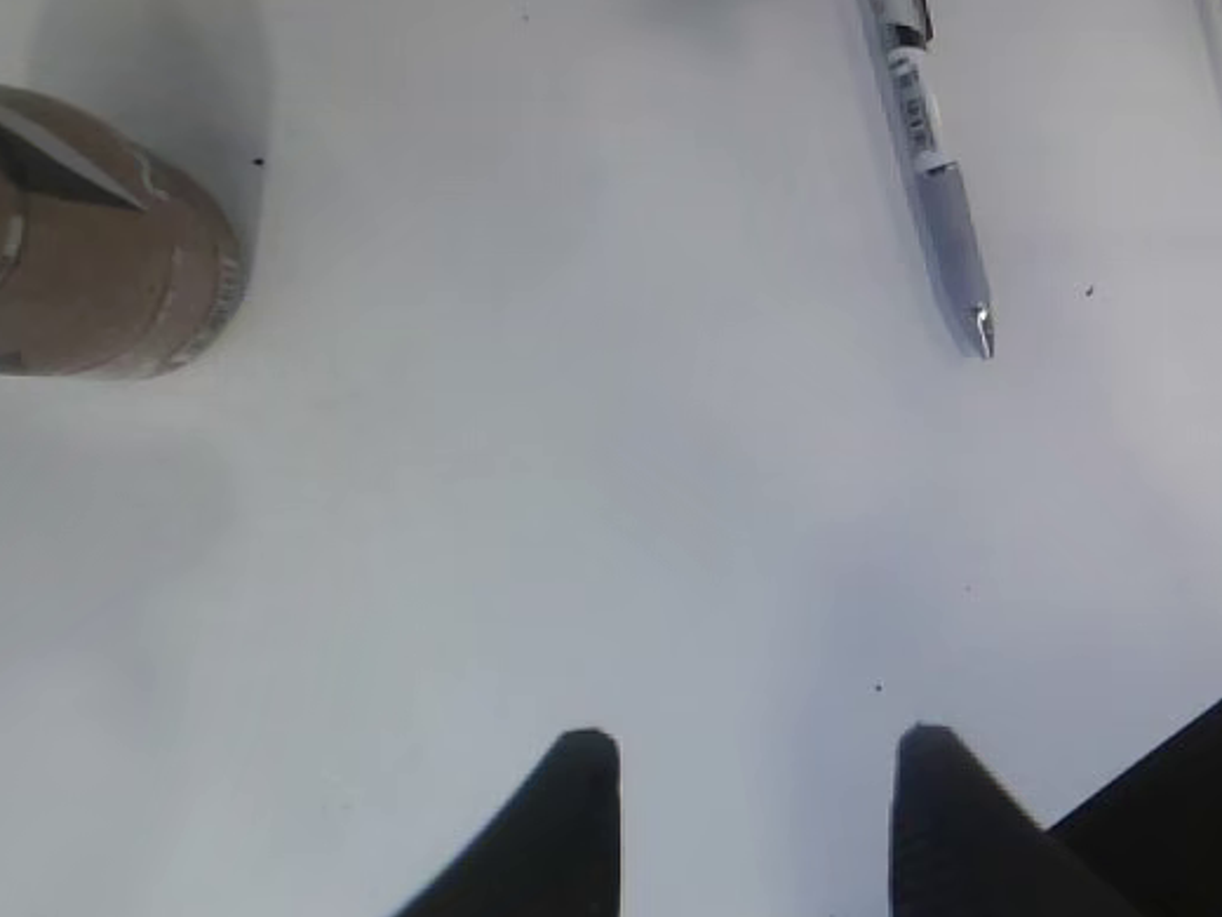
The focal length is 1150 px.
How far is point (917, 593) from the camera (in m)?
0.347
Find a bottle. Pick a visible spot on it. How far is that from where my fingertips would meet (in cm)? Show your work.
Where the fingertips would meet: at (757, 811), depth ≈ 12.0 cm
Bottle: at (111, 257), depth ≈ 23.1 cm
Ahead = object depth - fingertip depth = 23.1 - 12.0 = 11.1 cm
Right of the fingertips ≈ -12.6 cm
Down from the fingertips ≈ -8.1 cm
Distance = √(ahead² + right² + down²) = √(11.1² + (-12.6)² + (-8.1)²) = 18.6 cm
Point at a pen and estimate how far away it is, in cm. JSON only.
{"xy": [901, 34], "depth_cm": 32.1}
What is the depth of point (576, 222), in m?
0.322
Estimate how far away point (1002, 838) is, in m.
0.094
